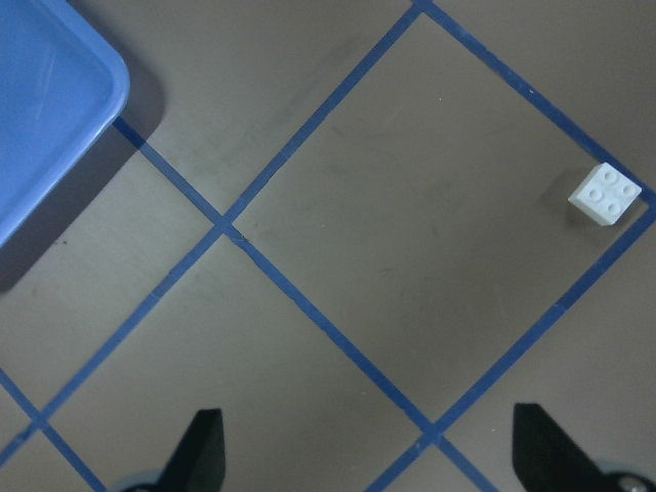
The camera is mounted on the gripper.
How much distance separates the camera from pixel (454, 79)? In centimetres, please. 37.1
How much distance separates the camera from pixel (120, 283)? In centimetres, please. 40.9
How much distance separates the camera from pixel (419, 30)? In centimetres, please. 37.5
How much distance separates the camera from pixel (17, 473)? In centimetres, please. 42.0
How much distance separates the camera from pixel (196, 408)? In centimetres, please. 39.8
How much distance separates the camera from pixel (140, 103)? In centimetres, please. 40.7
